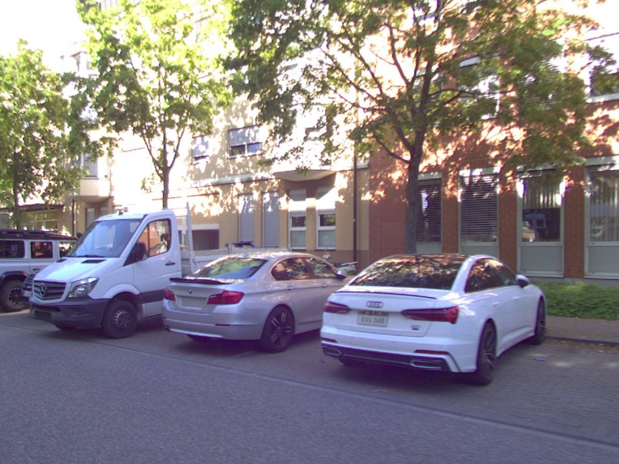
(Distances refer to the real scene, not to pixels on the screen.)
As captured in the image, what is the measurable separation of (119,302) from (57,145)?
20047 mm

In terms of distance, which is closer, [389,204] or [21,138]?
[389,204]

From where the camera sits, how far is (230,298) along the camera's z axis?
7.39 metres

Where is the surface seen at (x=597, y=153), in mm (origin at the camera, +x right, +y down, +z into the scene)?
(7925, -2103, 15925)

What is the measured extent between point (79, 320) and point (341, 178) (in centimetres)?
1353

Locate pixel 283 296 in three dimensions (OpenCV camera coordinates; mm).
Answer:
(-419, 962, 8023)

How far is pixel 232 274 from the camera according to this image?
318 inches

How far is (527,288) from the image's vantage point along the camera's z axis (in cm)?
793

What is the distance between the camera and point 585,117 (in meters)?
13.4

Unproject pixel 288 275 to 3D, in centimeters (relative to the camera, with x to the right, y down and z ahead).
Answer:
(-37, 72, 887)

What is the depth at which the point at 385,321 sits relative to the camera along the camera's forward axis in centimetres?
593

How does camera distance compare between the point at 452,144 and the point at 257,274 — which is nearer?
the point at 257,274

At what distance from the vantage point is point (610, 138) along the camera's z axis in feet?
51.8

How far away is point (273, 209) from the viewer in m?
22.3

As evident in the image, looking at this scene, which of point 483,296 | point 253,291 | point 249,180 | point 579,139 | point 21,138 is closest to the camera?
point 483,296

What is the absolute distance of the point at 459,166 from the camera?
708 inches

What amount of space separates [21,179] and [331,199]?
613 inches

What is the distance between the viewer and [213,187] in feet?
79.1

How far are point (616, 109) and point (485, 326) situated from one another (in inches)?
490

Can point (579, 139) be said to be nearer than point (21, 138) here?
Yes

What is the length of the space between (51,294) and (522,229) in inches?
547

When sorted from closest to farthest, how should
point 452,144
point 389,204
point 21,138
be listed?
point 452,144
point 389,204
point 21,138

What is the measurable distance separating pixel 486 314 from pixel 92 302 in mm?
6001
